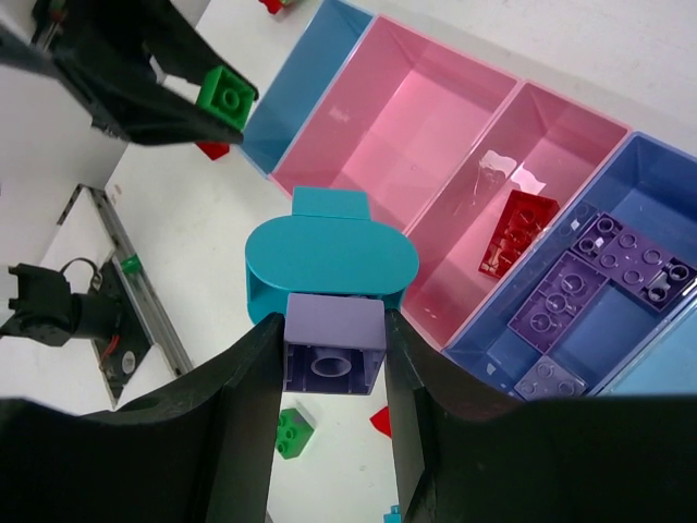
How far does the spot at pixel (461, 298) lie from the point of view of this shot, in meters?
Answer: 0.338 meters from the camera.
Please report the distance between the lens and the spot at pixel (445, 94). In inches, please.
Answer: That's 14.9 inches.
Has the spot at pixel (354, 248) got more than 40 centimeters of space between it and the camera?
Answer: no
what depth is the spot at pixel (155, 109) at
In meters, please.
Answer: It's 0.271 meters away.
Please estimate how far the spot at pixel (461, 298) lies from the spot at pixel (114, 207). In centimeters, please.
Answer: Close to 61.4 centimeters.
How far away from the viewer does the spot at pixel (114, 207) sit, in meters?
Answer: I'd estimate 0.706 meters.
